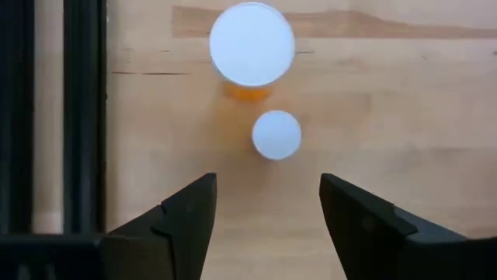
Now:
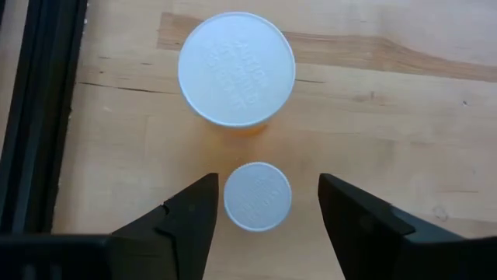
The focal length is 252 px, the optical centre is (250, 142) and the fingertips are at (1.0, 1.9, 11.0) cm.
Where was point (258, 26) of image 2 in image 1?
[267, 12]
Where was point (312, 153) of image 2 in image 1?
[309, 110]
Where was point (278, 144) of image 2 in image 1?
[281, 105]
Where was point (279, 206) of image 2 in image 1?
[293, 139]
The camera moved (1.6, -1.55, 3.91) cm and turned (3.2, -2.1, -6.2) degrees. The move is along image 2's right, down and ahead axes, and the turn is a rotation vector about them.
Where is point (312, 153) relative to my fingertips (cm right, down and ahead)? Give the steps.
Same point in image 1: (309, 110)
Lens distortion: small
With the camera's turn undone = (309, 110) rotated by (-3.2, 2.1, 6.2) degrees = (321, 131)
Disparity in y = 131 − 153 = -22 px
Pixels from centre = 131 − 142 = -11 px
Depth = (focal length × move down − pixels from centre × move ahead) ÷ disparity = (252 × (-1.55) − (-11) × 3.91) ÷ (-22) = (-390.6 − (-43.01)) ÷ (-22) = -347.59 ÷ (-22) = 15.8 cm
Right of the camera = (x − centre x) × depth ÷ focal length = (312 − 250) × 15.8 ÷ 252 = 3.9 cm
Down from the camera = (y − centre y) × depth ÷ focal length = (153 − 142) × 15.8 ÷ 252 = 0.7 cm
From the fingertips = (right, down, depth) − fingertips = (3.9, 0.7, 15.8) − (1.0, 1.9, 11.0) = (2.9, -1.2, 4.8) cm
Between the fingers? no
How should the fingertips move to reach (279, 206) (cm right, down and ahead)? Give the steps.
Same point in image 1: (293, 139)
Lens distortion: small
With the camera's turn undone = (293, 139) rotated by (-3.2, 2.1, 6.2) degrees = (302, 158)
Disparity in y = 158 − 206 = -48 px
Pixels from centre = 158 − 142 = 16 px
Depth = (focal length × move down − pixels from centre × move ahead) ÷ disparity = (252 × (-1.55) − 16 × 3.91) ÷ (-48) = (-390.6 − 62.56) ÷ (-48) = -453.16 ÷ (-48) = 9.4 cm
Right of the camera = (x − centre x) × depth ÷ focal length = (279 − 250) × 9.4 ÷ 252 = 1.1 cm
Down from the camera = (y − centre y) × depth ÷ focal length = (206 − 142) × 9.4 ÷ 252 = 2.4 cm
From the fingertips = (right, down, depth) − fingertips = (1.1, 2.4, 9.4) − (1.0, 1.9, 11.0) = (0.1, 0.5, -1.6) cm
Between the fingers? yes
